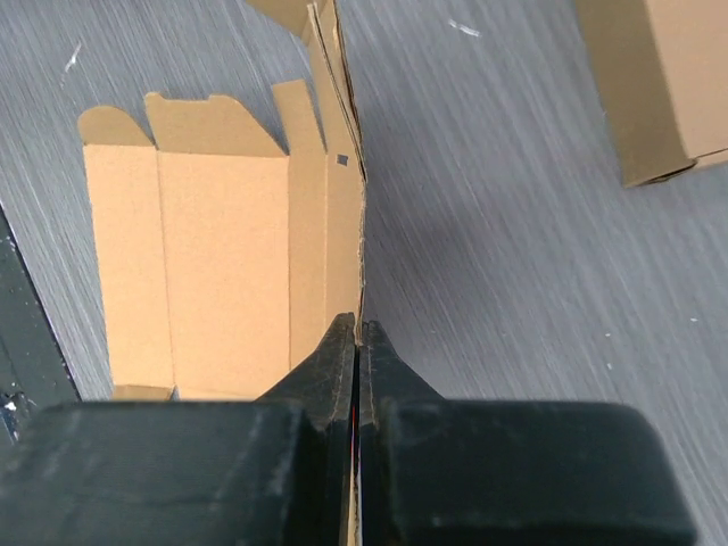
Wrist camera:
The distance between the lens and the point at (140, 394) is 0.330 m.
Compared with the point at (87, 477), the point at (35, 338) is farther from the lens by 0.310 m.
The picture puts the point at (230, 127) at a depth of 0.276 m.
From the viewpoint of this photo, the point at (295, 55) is 0.319 m away.
